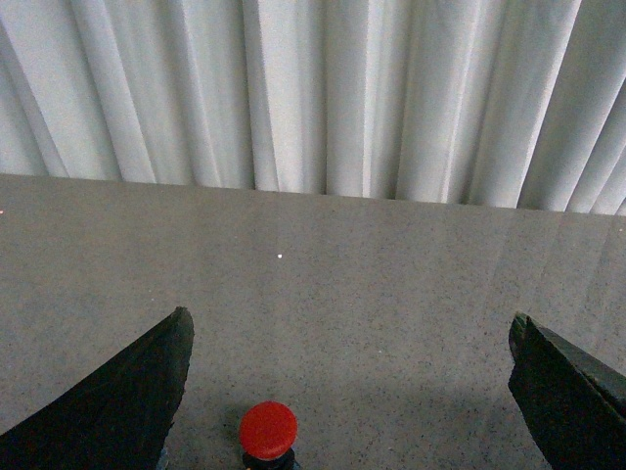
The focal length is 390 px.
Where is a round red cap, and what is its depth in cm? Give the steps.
Location: (269, 429)
Opposite edges: (240, 430), (296, 430)
Span in pixels = 296 - 240 = 56 px
Actual span ≈ 3.7 cm
Depth = focal length · actual span / span in pixels = 390 · 3.7 / 56 = 25.8 cm
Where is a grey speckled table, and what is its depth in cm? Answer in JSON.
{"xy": [372, 295], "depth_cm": 48.6}
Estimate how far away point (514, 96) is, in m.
0.580
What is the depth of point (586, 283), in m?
0.505
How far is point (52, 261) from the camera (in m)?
0.553
